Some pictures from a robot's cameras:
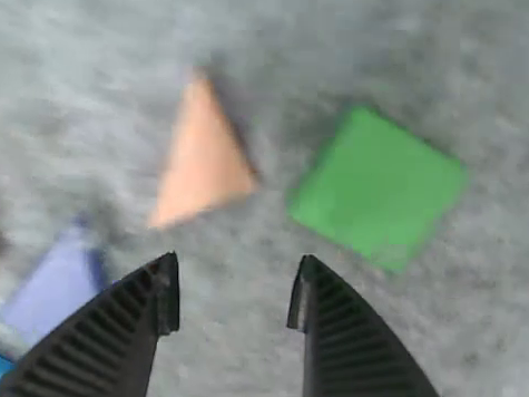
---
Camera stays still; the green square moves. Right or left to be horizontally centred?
Left.
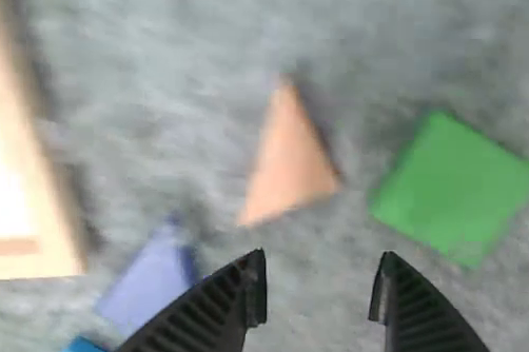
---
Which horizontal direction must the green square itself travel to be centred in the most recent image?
Left.
